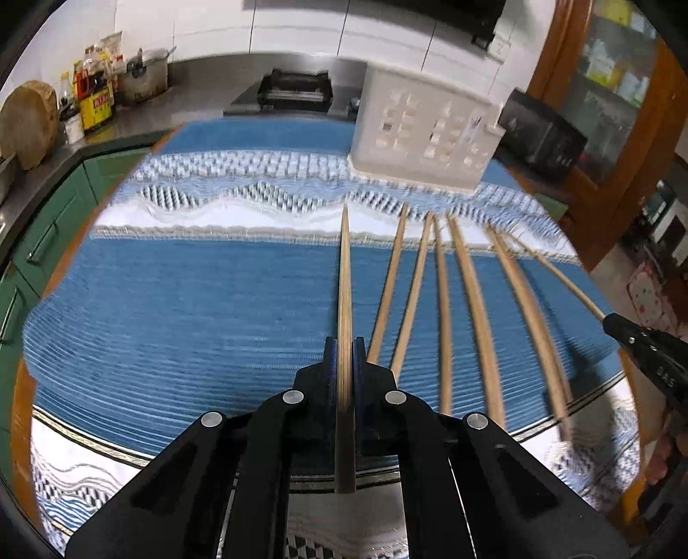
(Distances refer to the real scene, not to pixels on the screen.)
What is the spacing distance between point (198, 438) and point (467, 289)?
8.88 inches

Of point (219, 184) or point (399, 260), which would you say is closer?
point (399, 260)

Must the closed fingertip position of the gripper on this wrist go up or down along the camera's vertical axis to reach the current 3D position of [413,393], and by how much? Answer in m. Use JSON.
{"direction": "down", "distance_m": 0.041}

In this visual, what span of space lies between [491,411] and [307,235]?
0.205 metres

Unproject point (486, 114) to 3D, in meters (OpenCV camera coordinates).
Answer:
(0.168, -0.197, 0.242)

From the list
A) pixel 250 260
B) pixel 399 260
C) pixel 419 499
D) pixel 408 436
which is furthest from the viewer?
pixel 399 260

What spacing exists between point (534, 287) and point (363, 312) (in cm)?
20.9

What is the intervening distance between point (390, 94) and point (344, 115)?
371 millimetres

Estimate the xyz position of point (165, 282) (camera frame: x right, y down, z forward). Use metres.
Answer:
(-0.142, 0.003, 0.173)

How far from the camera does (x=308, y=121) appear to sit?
0.430 metres

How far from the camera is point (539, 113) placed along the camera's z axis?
0.534m

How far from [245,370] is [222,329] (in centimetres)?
3.4

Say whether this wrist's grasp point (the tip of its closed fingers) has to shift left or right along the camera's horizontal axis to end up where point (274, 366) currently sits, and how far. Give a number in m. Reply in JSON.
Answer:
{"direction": "left", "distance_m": 0.045}

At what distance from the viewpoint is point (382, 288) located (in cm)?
20.8

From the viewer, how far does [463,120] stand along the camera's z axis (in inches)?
9.84

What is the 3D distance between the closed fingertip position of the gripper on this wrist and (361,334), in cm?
5.1

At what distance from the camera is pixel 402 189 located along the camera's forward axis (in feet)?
1.016

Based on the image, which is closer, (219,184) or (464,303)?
(464,303)

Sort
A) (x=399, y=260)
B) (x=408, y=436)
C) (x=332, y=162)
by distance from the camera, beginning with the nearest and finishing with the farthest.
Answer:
(x=408, y=436) < (x=399, y=260) < (x=332, y=162)

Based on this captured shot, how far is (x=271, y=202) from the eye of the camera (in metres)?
0.250

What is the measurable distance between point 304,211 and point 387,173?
0.424ft

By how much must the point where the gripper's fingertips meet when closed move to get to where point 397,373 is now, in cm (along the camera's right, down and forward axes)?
(3.3, 2.7, 3.1)

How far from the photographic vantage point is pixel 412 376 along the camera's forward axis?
0.167 metres

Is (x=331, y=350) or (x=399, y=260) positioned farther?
(x=399, y=260)

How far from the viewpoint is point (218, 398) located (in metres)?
0.134

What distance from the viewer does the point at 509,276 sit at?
0.245 metres

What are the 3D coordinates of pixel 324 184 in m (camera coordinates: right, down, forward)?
(-0.025, -0.105, 0.285)
